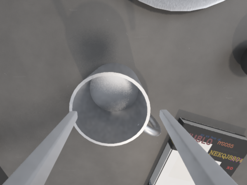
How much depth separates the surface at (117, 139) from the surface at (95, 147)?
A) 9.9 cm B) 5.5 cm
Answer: A
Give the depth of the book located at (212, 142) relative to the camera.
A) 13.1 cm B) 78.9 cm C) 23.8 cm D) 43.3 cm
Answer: C
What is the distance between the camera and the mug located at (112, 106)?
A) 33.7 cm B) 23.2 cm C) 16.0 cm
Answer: B
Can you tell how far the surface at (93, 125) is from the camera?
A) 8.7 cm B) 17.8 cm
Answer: B
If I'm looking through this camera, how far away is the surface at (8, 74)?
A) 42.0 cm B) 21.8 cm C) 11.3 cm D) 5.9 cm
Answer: B
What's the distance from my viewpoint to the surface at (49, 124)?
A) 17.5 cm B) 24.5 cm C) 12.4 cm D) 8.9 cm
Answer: B
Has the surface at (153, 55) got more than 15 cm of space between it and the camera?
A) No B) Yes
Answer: B
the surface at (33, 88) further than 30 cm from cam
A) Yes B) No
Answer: B
